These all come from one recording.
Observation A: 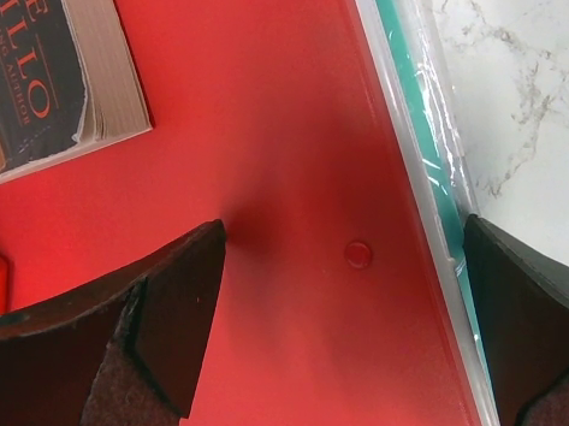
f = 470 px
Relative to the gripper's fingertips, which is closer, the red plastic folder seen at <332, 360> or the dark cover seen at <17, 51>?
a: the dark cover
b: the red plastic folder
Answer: b
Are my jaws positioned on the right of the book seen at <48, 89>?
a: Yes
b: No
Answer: a
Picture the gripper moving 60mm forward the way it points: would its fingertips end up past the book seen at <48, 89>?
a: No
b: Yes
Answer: b
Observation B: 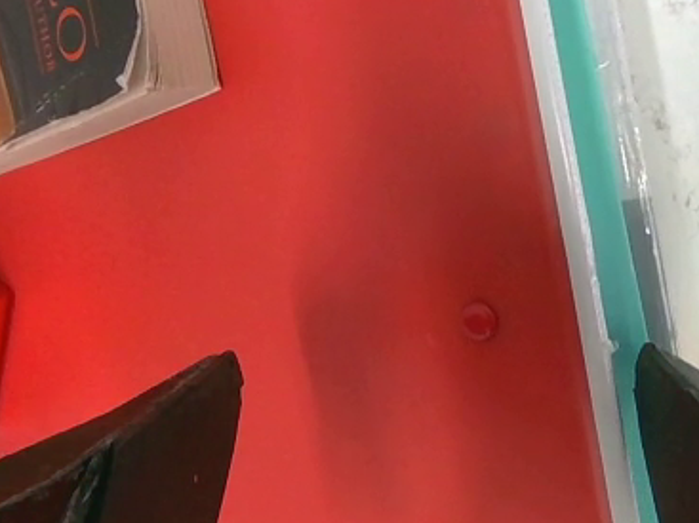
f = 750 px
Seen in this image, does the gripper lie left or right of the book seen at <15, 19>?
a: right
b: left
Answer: a
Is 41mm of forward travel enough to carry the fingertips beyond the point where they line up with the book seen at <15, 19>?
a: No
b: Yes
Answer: a
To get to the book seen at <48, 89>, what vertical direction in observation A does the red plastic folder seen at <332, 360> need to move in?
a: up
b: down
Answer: a
